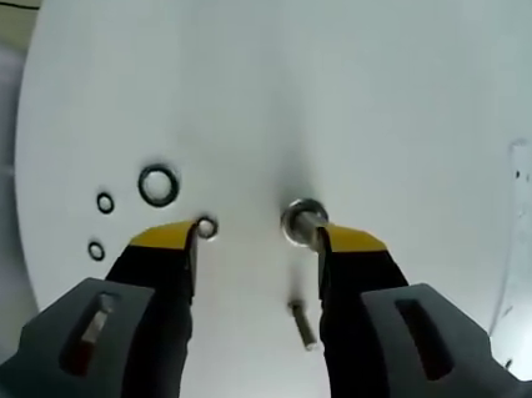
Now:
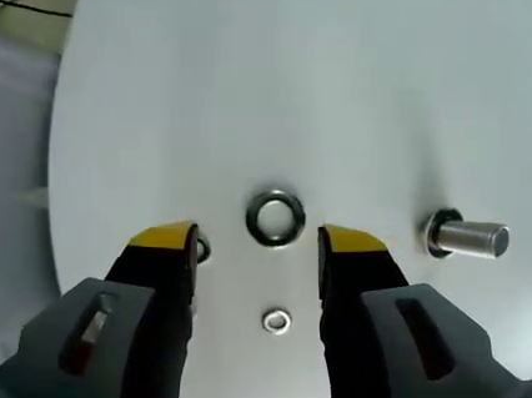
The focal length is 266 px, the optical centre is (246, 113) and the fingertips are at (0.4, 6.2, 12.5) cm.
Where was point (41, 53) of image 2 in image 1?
[9, 48]
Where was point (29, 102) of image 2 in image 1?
out of view
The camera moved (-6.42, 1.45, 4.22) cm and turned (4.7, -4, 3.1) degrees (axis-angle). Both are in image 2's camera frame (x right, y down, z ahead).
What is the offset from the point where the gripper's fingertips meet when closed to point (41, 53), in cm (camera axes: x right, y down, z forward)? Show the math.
Same point in image 1: (9, 48)
Lens distortion: too large to triangulate
Estimated depth ≈ 18.6 cm
Right of the camera ≈ -18.8 cm
Down from the camera ≈ -5.5 cm
Offset = (right, down, depth) - fingertips = (-18.8, -5.5, 18.6) - (0.4, 6.2, 12.5) = (-19.2, -11.7, 6.1) cm
Between the fingers? no
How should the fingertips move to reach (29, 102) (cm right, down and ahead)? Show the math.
Same point in image 1: out of view, so can't triangulate
Estimated depth ≈ 17.5 cm
Right of the camera ≈ -19.0 cm
Down from the camera ≈ -0.9 cm
Offset = (right, down, depth) - fingertips = (-19.0, -0.9, 17.5) - (0.4, 6.2, 12.5) = (-19.4, -7.1, 5.0) cm
Between the fingers? no
